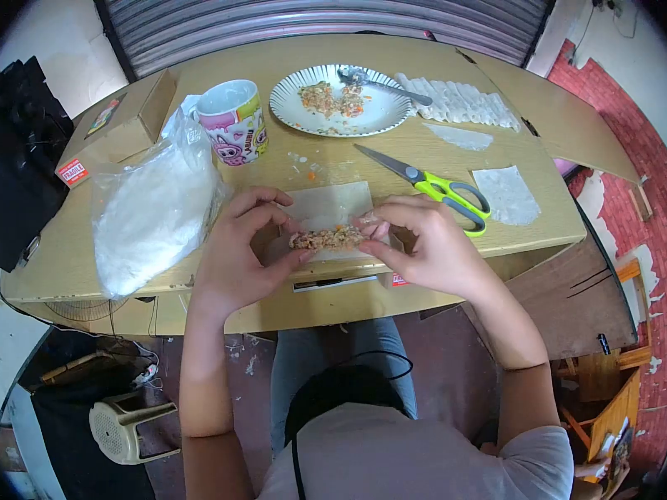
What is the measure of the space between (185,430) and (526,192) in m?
0.628

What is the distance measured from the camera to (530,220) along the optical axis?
0.303m

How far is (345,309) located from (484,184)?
1.688 feet

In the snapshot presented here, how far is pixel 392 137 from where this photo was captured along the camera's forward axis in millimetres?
352

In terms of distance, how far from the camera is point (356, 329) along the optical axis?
69.9 centimetres

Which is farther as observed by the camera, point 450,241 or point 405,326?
point 405,326

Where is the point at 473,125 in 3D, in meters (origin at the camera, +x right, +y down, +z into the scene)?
(0.253, -0.227, 0.374)

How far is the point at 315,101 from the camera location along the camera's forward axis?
1.175 feet

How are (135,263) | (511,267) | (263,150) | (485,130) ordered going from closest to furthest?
(135,263) < (263,150) < (485,130) < (511,267)

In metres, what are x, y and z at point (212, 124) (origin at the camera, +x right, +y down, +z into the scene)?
(-0.141, -0.148, 0.249)

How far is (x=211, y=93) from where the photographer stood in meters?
0.264

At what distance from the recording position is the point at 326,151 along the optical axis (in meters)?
0.333

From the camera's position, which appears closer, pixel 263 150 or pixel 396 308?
pixel 263 150

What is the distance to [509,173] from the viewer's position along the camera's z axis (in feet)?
1.097

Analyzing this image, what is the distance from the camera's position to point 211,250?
220 mm

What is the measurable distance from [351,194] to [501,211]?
0.710ft

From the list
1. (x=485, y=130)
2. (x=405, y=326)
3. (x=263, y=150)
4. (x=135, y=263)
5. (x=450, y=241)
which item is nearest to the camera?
(x=450, y=241)

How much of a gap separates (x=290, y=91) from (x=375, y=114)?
0.146 m

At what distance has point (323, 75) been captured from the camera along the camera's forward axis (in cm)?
38.4

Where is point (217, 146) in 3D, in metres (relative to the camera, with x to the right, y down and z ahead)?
(-0.151, -0.135, 0.288)

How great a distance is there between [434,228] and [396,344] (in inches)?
21.10

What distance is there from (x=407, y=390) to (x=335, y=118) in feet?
1.987

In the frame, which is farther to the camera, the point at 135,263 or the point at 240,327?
the point at 240,327
